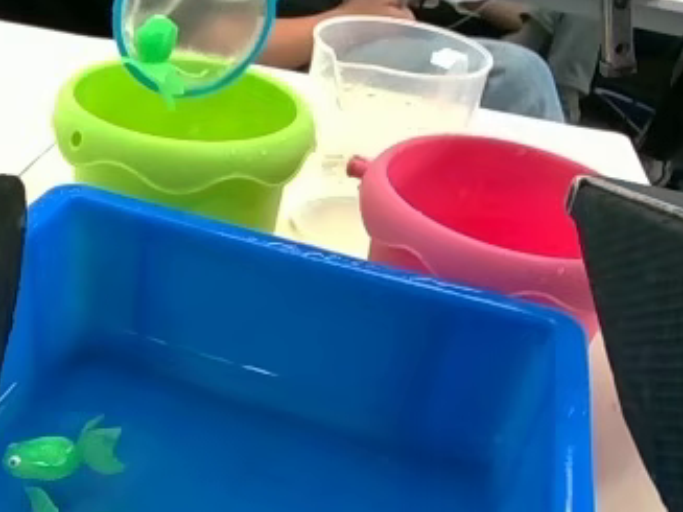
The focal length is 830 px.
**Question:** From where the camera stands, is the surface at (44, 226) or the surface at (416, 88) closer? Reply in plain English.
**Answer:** The surface at (44, 226) is nearer the lens.

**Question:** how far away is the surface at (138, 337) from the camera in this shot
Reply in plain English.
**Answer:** Estimated at 31.1 cm.

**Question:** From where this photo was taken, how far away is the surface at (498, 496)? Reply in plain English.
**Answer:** Depth: 27.9 cm.

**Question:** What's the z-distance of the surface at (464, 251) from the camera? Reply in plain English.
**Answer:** 28.6 cm.

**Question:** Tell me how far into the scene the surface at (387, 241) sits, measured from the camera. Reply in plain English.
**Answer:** 30.5 cm or so.

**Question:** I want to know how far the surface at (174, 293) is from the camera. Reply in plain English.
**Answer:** 29.9 cm.

